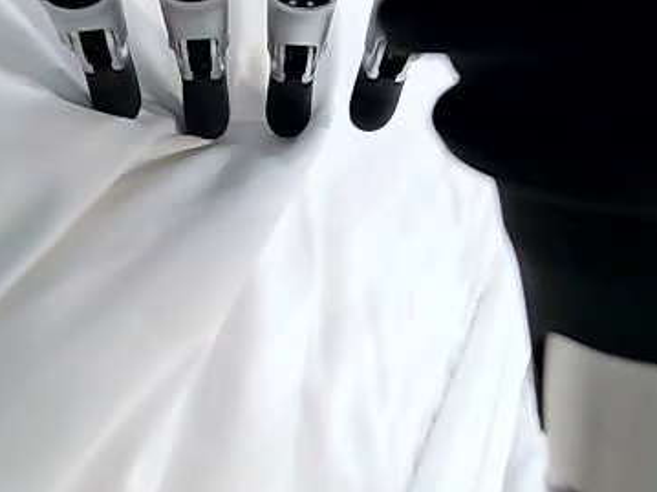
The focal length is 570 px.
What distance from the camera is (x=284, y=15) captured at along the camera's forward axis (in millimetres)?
122

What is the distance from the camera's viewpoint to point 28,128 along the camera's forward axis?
11.6 cm

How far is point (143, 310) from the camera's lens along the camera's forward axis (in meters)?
0.129

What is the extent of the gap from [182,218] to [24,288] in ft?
0.171

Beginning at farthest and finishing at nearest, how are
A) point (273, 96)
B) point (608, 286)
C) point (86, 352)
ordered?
point (273, 96), point (86, 352), point (608, 286)

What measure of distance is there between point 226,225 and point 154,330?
0.153 ft

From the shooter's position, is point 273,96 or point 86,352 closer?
point 86,352

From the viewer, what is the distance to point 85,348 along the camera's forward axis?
114 mm

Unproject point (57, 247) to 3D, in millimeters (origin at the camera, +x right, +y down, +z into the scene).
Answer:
(-59, 0, 117)

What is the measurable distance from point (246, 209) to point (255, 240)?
1.1cm

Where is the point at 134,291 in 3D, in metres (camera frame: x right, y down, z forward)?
(-0.045, 0.011, 0.128)

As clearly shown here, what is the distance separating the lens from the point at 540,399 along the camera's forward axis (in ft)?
0.228

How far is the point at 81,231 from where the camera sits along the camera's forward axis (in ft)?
0.410

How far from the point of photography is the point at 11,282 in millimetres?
110

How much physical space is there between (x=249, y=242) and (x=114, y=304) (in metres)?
0.060

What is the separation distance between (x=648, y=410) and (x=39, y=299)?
10.2 cm

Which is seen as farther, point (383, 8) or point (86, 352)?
point (86, 352)

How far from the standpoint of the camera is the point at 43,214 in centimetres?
11.6

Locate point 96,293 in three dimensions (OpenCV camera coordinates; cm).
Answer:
(-5.1, 1.0, 11.9)

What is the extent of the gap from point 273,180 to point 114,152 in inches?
2.44

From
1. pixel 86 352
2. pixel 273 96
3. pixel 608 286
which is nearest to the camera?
pixel 608 286

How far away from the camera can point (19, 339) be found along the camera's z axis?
4.15 inches
